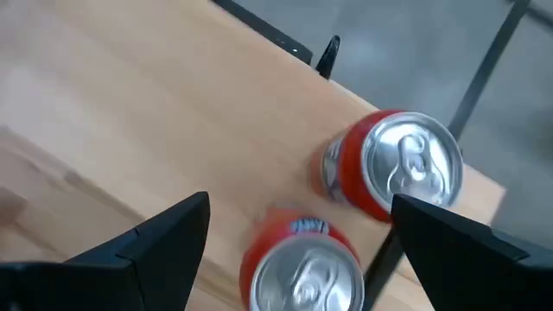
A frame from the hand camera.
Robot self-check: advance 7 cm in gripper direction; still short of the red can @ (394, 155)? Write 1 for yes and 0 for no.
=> 0
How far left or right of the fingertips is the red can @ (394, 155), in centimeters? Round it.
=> right 4
